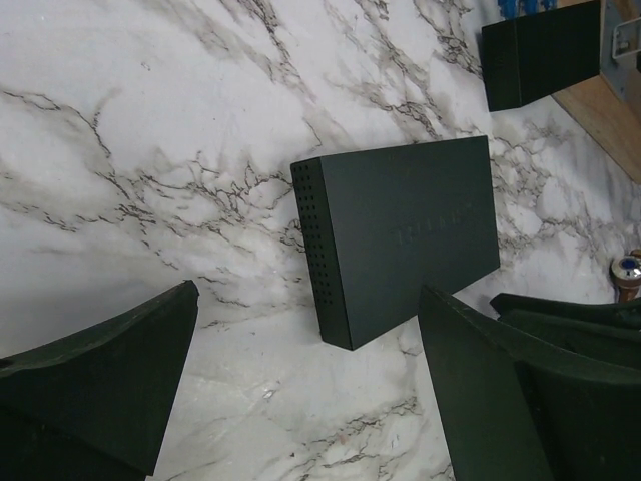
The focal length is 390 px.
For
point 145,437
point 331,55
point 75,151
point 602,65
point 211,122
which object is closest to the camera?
point 145,437

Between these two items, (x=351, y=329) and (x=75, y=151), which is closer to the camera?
(x=75, y=151)

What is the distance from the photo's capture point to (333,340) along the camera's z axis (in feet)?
0.691

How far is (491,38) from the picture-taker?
30.4 cm

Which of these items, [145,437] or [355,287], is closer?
[145,437]

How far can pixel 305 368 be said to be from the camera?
21.4 centimetres

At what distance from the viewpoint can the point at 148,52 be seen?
6.26 inches

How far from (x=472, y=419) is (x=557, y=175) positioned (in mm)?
410

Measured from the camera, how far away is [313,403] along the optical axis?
0.714 feet

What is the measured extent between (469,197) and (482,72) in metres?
0.128

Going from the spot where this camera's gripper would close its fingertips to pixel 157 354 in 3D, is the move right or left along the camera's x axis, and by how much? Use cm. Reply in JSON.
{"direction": "left", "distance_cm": 4.2}

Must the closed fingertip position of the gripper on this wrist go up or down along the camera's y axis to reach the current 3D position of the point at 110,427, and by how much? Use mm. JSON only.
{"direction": "down", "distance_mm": 23}

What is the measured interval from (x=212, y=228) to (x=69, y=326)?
67 mm

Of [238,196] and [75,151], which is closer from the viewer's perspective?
[75,151]

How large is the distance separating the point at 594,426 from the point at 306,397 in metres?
0.176

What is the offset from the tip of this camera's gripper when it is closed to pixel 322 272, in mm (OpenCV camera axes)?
(6, -5, 54)

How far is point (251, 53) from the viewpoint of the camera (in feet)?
0.618

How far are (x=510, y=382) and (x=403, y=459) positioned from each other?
0.744ft

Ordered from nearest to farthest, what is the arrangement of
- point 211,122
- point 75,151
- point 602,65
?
point 75,151 < point 211,122 < point 602,65

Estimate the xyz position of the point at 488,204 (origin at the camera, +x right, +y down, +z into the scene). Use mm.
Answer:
(119, -29, 282)

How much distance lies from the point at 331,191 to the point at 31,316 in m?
0.129

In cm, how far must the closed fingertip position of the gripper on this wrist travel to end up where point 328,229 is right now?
5.0

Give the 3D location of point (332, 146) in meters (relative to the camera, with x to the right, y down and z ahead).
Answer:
(0.005, -0.056, 0.221)

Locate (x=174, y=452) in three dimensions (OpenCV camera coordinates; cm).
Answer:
(-6.5, 9.0, 16.9)

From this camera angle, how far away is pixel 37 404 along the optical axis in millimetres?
67

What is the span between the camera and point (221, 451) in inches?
7.21

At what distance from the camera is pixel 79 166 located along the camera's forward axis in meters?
0.145
